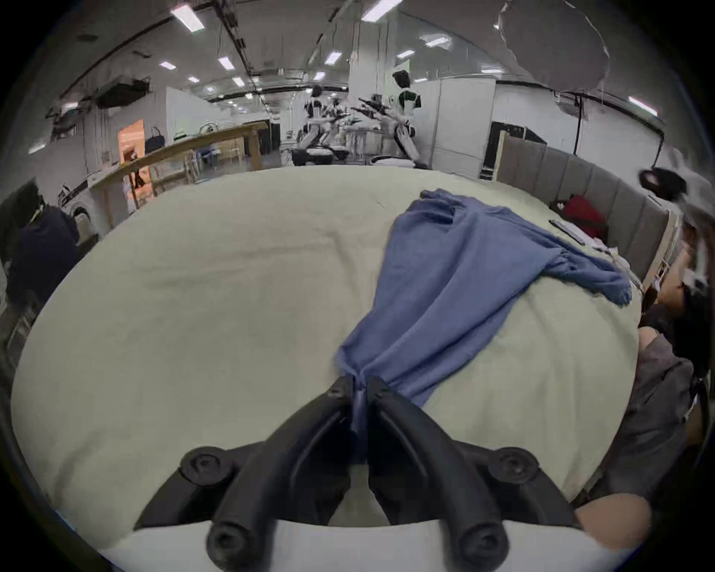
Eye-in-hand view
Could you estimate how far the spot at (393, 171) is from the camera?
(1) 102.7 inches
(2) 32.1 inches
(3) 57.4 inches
(2)
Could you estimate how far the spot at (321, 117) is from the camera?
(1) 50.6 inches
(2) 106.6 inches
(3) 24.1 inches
(2)
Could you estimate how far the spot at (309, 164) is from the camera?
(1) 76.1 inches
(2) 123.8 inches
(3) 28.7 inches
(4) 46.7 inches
(2)
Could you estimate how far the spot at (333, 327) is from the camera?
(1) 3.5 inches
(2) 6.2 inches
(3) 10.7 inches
(2)
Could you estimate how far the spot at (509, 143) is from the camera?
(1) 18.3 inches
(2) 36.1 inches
(2)
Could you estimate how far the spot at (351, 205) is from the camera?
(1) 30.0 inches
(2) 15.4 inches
(2)
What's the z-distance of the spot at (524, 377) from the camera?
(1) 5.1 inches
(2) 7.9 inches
(1)
